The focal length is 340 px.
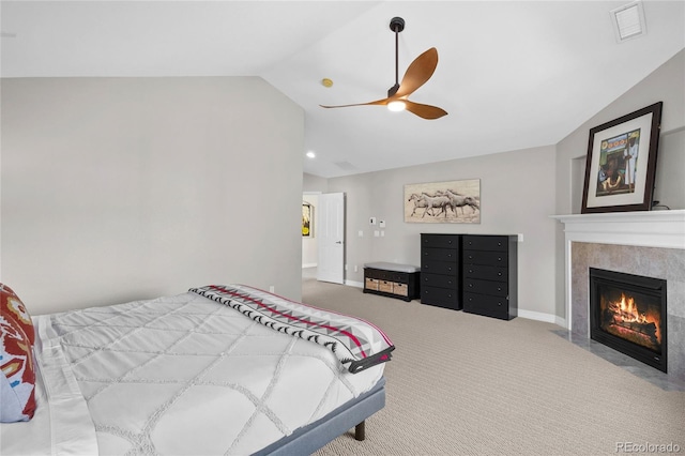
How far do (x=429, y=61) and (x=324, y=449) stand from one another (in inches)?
99.3

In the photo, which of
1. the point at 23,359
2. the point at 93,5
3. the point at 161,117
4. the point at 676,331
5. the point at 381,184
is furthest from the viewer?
the point at 381,184

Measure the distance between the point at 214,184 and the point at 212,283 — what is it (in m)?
1.10

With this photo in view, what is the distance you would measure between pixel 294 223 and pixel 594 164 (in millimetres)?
3549

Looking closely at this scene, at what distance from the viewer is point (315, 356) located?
156cm

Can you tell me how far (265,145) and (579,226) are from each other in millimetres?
3809

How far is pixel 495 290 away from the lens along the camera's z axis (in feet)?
15.2

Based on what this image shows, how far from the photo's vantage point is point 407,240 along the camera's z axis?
6.18 metres

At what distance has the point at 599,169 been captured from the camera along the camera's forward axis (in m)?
3.58

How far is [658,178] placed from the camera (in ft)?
9.87

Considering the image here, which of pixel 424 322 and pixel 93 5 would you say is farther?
pixel 424 322

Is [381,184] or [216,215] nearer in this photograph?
[216,215]

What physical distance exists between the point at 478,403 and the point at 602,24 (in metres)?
3.02

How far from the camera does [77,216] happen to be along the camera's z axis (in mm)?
2951

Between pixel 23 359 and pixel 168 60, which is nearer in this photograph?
pixel 23 359

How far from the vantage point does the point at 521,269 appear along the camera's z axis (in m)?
4.79

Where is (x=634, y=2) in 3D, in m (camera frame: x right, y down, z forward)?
(2.08, -1.61, 2.41)

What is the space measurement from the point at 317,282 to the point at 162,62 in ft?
17.2

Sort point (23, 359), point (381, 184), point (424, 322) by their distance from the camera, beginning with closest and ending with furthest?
point (23, 359), point (424, 322), point (381, 184)

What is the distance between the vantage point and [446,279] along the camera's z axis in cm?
515

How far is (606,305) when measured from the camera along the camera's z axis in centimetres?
355

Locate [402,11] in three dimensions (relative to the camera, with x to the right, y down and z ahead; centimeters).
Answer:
(50, -179, 280)

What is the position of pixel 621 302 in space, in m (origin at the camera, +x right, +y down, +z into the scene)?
(2.77, 0.74, 3.37)
